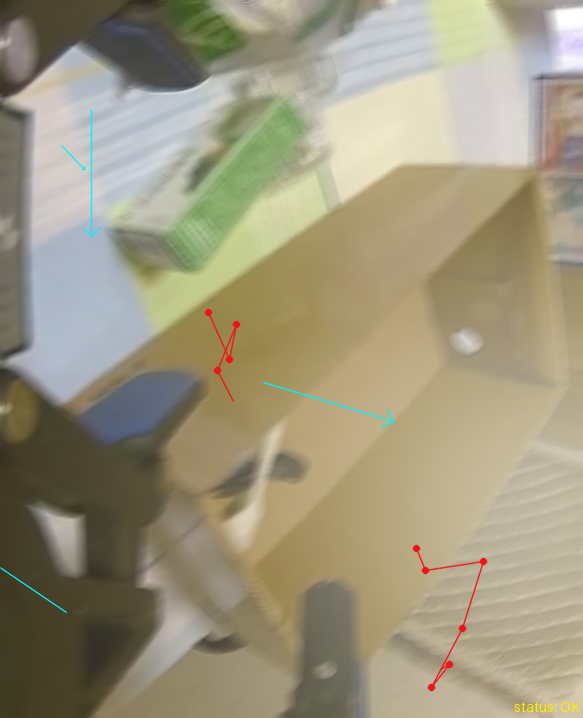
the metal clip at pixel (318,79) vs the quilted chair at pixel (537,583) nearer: metal clip
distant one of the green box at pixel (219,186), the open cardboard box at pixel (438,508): open cardboard box
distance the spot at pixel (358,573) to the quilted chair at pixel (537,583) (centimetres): 53.1
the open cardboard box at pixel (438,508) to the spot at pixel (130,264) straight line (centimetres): 28.4
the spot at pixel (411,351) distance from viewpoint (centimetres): 55.0
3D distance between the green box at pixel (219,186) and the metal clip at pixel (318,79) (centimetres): 15.6
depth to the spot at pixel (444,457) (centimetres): 49.6
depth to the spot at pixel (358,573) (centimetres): 43.0
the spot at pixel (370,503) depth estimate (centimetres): 48.3
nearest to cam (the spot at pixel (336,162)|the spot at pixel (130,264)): spot at pixel (130,264)
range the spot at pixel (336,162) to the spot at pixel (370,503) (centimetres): 26.5
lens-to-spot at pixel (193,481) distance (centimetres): 24.3
